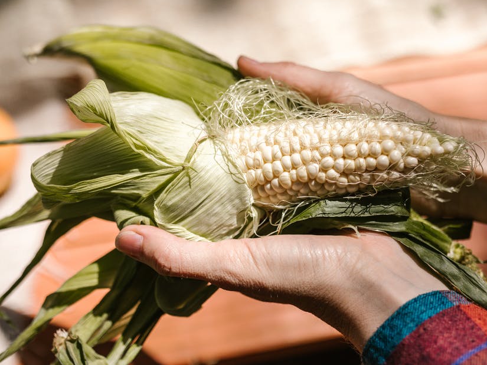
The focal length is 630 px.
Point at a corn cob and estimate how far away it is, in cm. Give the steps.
Pixel: (327, 147)
Edges: (208, 131), (470, 167)
Span in the image = √((470 − 208)² + (167 − 131)²) = 264 px
Actual span ≈ 13.3 cm
Depth = focal length × actual span / span in the image = 630 × 13.3 / 264 = 31.7 cm
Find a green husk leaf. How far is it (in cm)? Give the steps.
Pixel: (148, 62)
Edges: (52, 40), (236, 80)
Span in the image = √((236 − 52)² + (80 − 40)²) = 188 px
Actual span ≈ 10.7 cm
Depth = focal length × actual span / span in the image = 630 × 10.7 / 188 = 35.9 cm
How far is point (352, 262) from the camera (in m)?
0.318
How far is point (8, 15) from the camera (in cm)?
50.6
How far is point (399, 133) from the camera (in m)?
0.304
